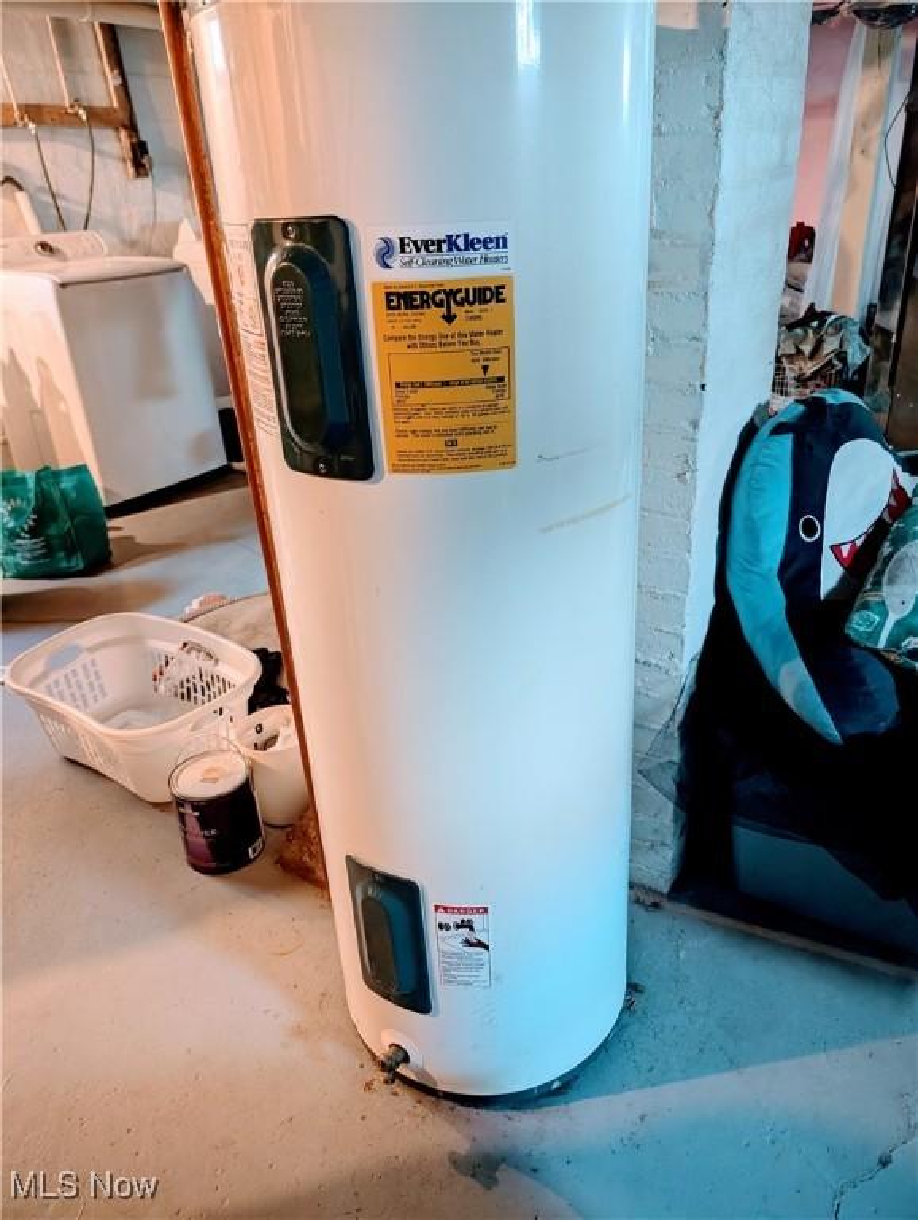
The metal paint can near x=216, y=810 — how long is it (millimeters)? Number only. 222
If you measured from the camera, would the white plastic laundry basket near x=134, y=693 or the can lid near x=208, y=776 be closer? can lid
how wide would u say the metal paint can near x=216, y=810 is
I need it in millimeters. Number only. 143
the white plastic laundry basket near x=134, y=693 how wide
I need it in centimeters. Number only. 39.9
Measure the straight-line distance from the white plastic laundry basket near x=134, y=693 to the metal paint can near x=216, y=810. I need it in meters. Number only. 0.627
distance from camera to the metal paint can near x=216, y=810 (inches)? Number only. 76.0
